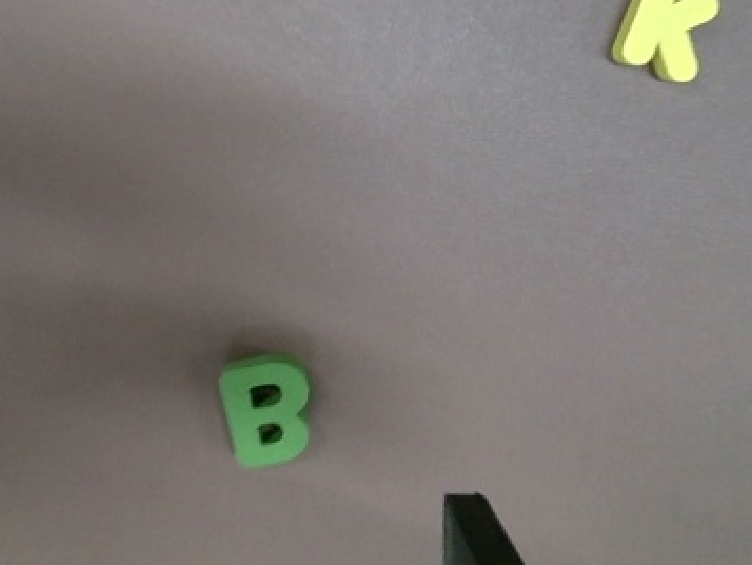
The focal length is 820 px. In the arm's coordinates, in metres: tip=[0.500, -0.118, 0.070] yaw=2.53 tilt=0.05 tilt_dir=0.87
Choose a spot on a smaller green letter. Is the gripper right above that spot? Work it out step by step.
Smaller green letter: pixel (266, 388)
Spot straight below the gripper: (220, 377)
Error right in the image ≈ 0.013 m
Error up in the image ≈ -0.005 m
Image right, in the arm's axes = (cos(yaw), sin(yaw)) = (cos(2.53), sin(2.53)) = (-0.819, 0.574)
Image up, in the arm's axes = (-sin(yaw), cos(yaw)) = (-0.574, -0.819)
Move = error right × image right + error up × image up = 0.013 × (-0.819, 0.574) + (-0.005) × (-0.574, -0.819) = (-0.008, 0.012) m
New position = tip + move = (0.500, -0.118) + (-0.008, 0.012) = (0.492, -0.106) m
Distance to move = √((-0.008)² + 0.012²) = 0.014 m
Lined up (within 0.02 m)? 0.014 < 0.02, so yes
